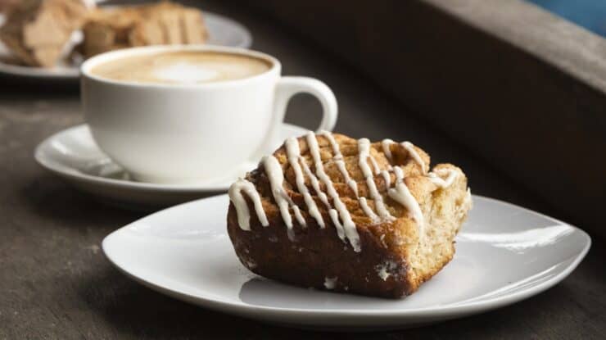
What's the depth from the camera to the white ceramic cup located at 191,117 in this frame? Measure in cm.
Around 74.9 centimeters.

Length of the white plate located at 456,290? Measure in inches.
Around 7.5 inches.

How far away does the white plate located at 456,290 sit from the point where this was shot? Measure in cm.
Around 61.2 centimeters.

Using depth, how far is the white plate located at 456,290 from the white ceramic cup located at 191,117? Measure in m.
Around 0.194 meters.

